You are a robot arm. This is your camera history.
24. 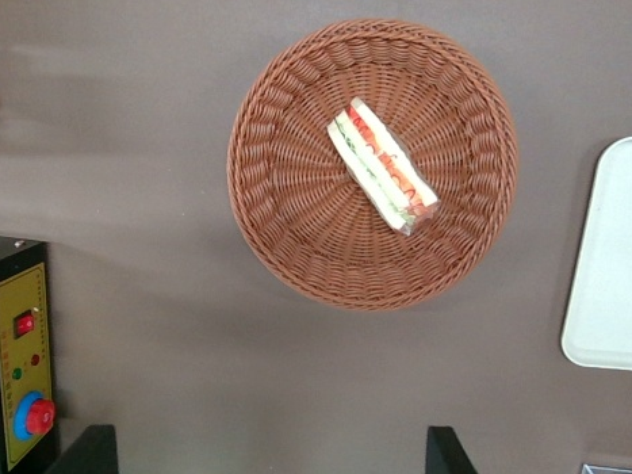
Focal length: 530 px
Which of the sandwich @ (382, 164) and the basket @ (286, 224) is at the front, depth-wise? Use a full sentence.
Looking at the sandwich @ (382, 164) and the basket @ (286, 224), what sits nearer the lens is the sandwich.
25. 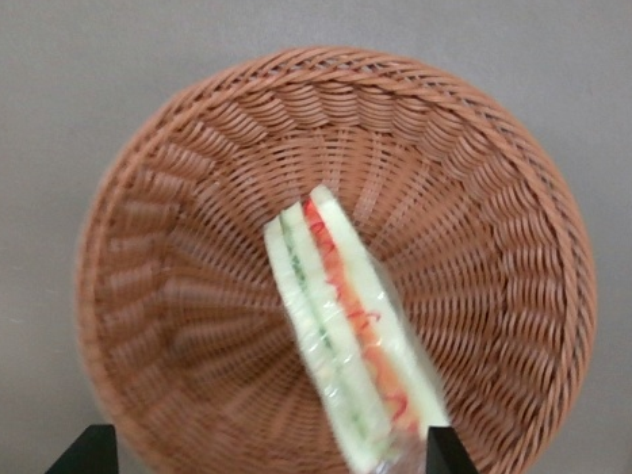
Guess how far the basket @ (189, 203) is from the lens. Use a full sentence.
In camera coordinates, the basket @ (189, 203) has a depth of 33.1 cm.
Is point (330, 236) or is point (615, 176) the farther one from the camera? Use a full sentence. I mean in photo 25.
Comparing how far point (330, 236) and point (615, 176) are from the camera, the farther is point (615, 176).
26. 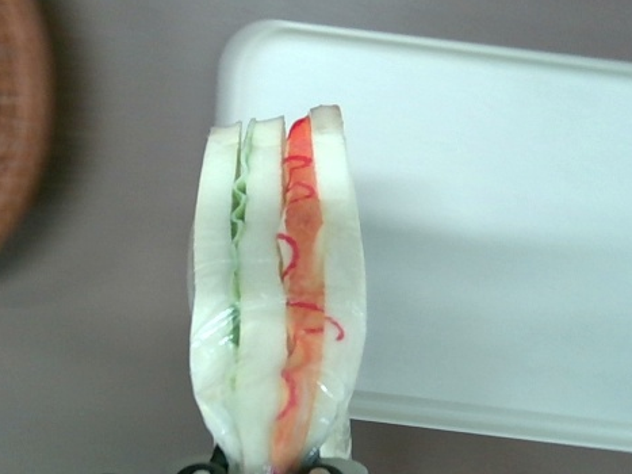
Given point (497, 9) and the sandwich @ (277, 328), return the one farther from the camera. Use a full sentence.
As for point (497, 9) and the sandwich @ (277, 328), the farther away is point (497, 9).
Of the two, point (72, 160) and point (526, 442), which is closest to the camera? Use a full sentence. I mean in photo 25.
Depth-wise, of point (72, 160) and point (526, 442), the nearer is point (526, 442).
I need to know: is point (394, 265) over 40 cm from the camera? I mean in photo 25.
no
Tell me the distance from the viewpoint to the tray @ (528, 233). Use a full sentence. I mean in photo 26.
Measured from the camera, the tray @ (528, 233) is 35.6 cm away.
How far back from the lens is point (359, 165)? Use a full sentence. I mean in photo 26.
Looking through the camera, point (359, 165) is about 35.1 cm away.
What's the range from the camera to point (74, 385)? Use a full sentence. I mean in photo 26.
From the look of it, point (74, 385) is 39.9 cm from the camera.
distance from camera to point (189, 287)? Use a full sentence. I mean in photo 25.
Looking through the camera, point (189, 287) is about 33.9 cm away.
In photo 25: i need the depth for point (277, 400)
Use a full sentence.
Along the camera's viewing axis, point (277, 400) is 34.3 cm out.
